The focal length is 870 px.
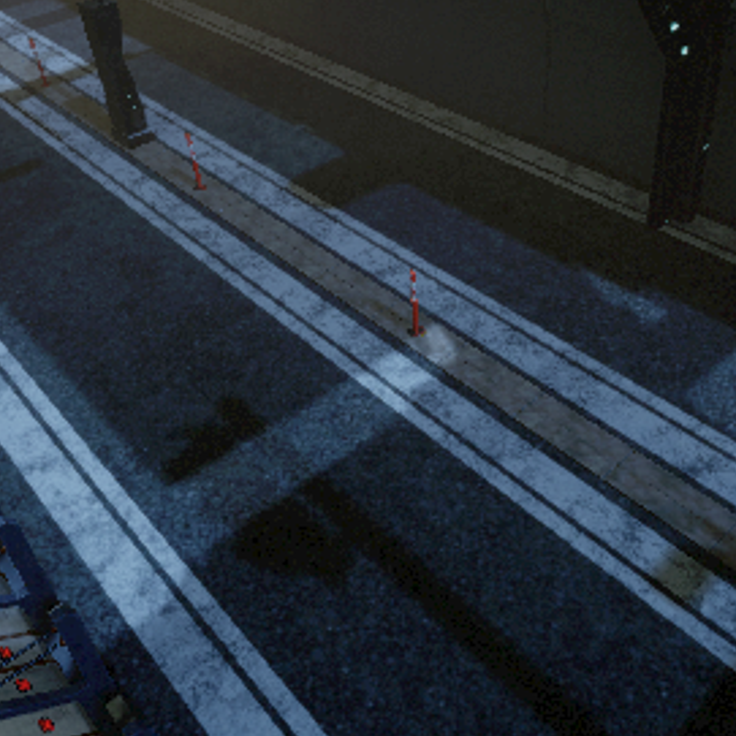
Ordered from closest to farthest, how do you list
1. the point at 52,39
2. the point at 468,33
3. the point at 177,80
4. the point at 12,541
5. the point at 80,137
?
1. the point at 12,541
2. the point at 468,33
3. the point at 80,137
4. the point at 177,80
5. the point at 52,39

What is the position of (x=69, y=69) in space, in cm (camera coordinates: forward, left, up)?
(1852, 637, 643)

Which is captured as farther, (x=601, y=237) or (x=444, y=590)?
(x=601, y=237)

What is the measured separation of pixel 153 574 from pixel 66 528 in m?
1.19

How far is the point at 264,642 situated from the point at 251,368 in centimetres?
372

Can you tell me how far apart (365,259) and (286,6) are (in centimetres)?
887

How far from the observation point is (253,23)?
19775 millimetres

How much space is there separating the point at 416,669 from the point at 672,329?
5343 millimetres

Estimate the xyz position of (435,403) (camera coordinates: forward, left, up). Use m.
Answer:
(9.95, -0.79, -0.38)

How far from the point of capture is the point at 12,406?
10615mm

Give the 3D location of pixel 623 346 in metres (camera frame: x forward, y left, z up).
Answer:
(10.36, -3.09, 0.28)

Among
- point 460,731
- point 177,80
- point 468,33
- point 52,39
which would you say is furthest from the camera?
point 52,39

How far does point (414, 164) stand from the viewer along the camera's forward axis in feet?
46.4

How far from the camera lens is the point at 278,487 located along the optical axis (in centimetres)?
925

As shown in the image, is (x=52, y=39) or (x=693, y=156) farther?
(x=52, y=39)

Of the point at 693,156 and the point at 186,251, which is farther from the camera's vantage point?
the point at 186,251

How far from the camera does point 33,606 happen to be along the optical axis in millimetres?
8238

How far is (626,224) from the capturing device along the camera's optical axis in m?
12.3

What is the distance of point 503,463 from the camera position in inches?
362

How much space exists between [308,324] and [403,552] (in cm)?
378

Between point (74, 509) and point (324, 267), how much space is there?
469 centimetres

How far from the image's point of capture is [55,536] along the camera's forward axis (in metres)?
9.07

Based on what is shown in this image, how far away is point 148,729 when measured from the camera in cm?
614
